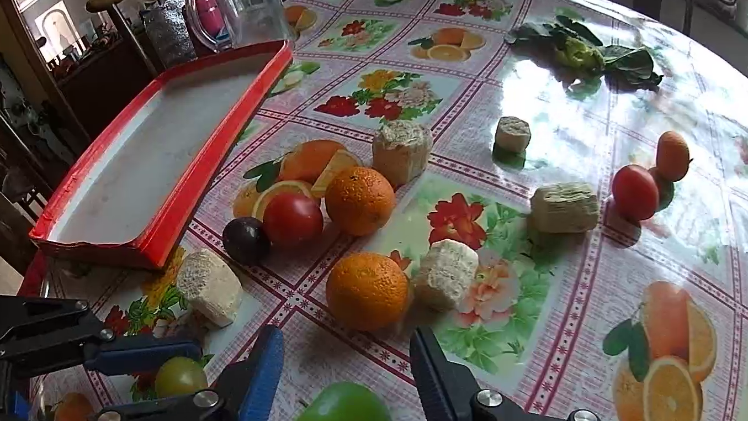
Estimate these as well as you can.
Q: The orange at (368, 290) — how wide is it in reality? [mm]
A: The orange at (368, 290): about 34 mm.
Q: Can the hand, opened 15 mm, get around the red tomato at (291, 218)?
A: No.
Q: Determine whether the red tomato at (291, 218) or the red-rimmed white tray is closer to the camera.
A: The red tomato is closer to the camera.
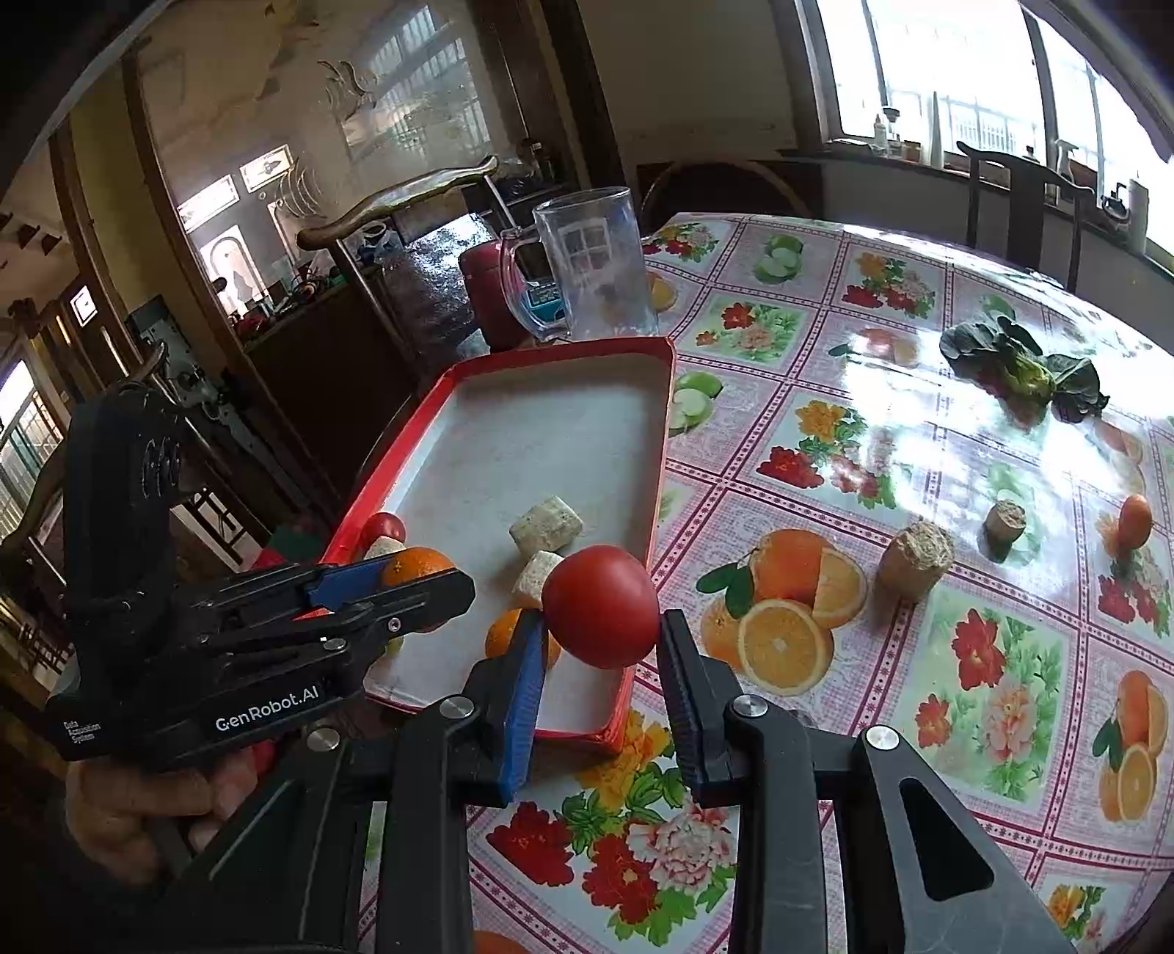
Q: Determine whether the tray or the red tomato at (601, 607) is closer to the camera.
A: The red tomato is closer to the camera.
